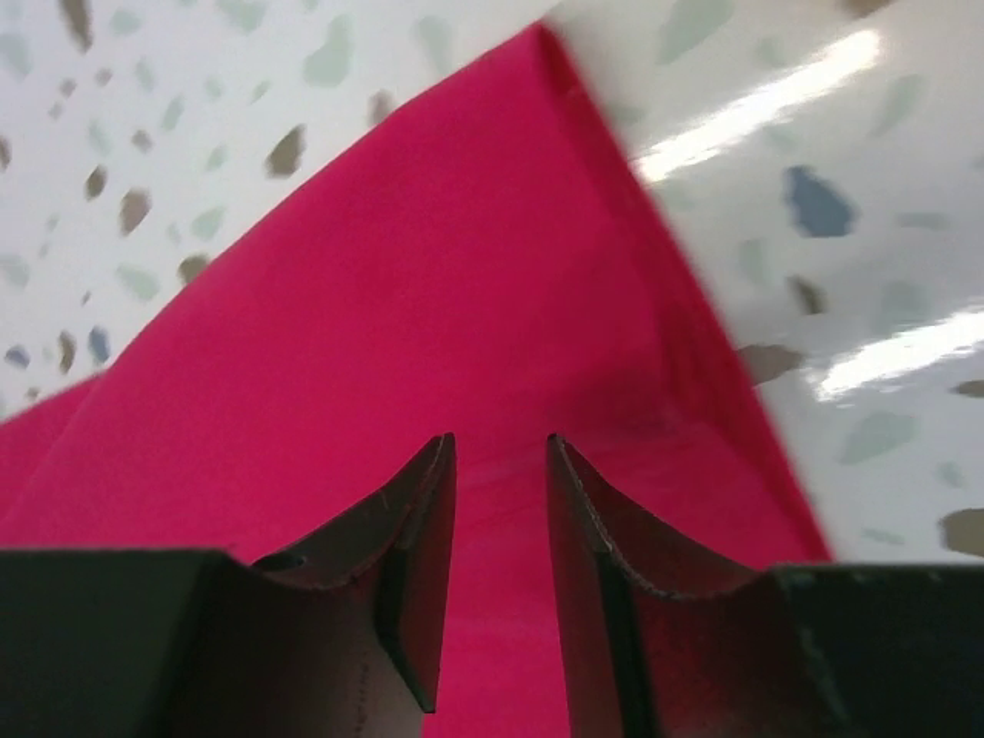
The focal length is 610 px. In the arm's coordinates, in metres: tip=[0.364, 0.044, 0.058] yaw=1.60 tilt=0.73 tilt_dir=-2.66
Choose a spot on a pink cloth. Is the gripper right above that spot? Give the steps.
Pink cloth: at (477, 277)
Where the gripper would land: (541, 414)
Error right in the picture ≈ -0.020 m
Error up in the picture ≈ 0.041 m
Picture right, in the arm's axes = (cos(yaw), sin(yaw)) = (cos(1.60), sin(1.60)) = (-0.029, 1.000)
Picture up, in the arm's axes = (-sin(yaw), cos(yaw)) = (-1.000, -0.029)
Move = error right · picture right + error up · picture up = -0.020 · (-0.029, 1.000) + 0.041 · (-1.000, -0.029) = (-0.040, -0.021) m
Target = tip + move = (0.364, 0.044) + (-0.040, -0.021) = (0.324, 0.023) m
Length of the move = √((-0.040)² + (-0.021)²) = 0.045 m
Lined up (within 0.02 m)? 0.045 ≥ 0.02, so no
